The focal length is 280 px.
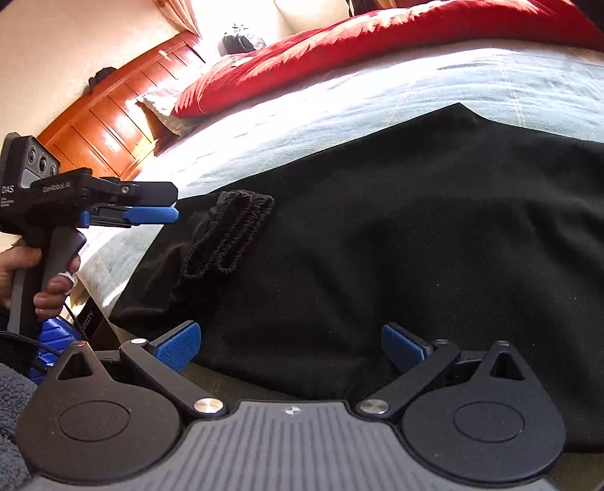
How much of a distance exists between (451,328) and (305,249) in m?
0.12

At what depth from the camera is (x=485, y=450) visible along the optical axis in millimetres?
36

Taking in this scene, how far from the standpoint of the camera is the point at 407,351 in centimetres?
9.9

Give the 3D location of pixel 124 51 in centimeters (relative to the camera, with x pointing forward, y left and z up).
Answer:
(104.1, 95.6, 117.6)

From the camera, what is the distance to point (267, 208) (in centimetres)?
28.6

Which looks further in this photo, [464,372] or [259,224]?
[259,224]

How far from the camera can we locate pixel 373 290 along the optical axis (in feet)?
0.55

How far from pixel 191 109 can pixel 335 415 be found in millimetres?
1326

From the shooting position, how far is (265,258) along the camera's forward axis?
0.771 ft

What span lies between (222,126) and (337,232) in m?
0.74

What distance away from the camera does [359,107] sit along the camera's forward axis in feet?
1.22

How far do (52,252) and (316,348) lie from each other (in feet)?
0.76

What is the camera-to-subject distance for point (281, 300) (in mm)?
197

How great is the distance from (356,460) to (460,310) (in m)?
0.12

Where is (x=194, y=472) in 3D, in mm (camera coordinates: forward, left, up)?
(37, 18, -38)

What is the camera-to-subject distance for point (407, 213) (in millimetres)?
187

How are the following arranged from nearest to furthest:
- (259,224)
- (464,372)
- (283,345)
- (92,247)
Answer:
(464,372) < (283,345) < (259,224) < (92,247)

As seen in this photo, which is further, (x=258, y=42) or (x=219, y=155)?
(x=258, y=42)

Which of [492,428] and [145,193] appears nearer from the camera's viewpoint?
[492,428]

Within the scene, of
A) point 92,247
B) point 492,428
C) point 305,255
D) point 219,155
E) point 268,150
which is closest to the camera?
point 492,428

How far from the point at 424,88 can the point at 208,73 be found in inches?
46.05

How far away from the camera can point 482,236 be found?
0.14 meters

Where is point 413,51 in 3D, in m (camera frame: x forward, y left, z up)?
(0.478, -0.280, 0.483)
